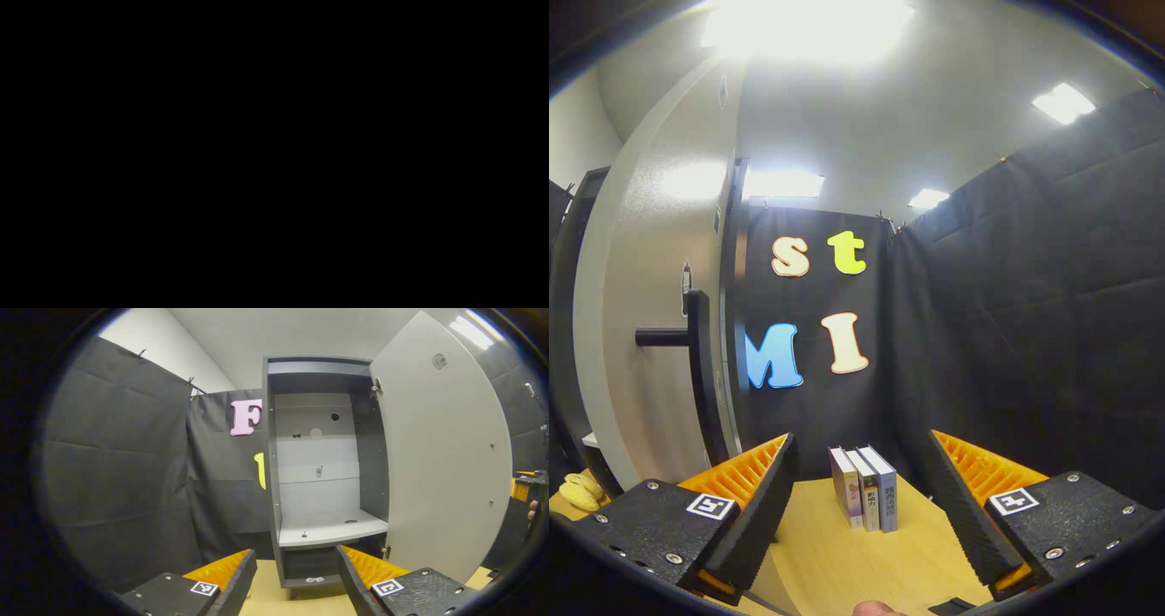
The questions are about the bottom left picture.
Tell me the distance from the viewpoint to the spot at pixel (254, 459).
around 1287 millimeters

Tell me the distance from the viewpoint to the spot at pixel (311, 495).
around 832 millimeters

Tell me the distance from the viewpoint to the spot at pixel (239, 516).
around 1185 millimeters

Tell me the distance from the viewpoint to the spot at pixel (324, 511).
around 824 millimeters

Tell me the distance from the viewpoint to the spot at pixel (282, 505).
around 834 millimeters

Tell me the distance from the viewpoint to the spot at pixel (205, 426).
around 1324 millimeters

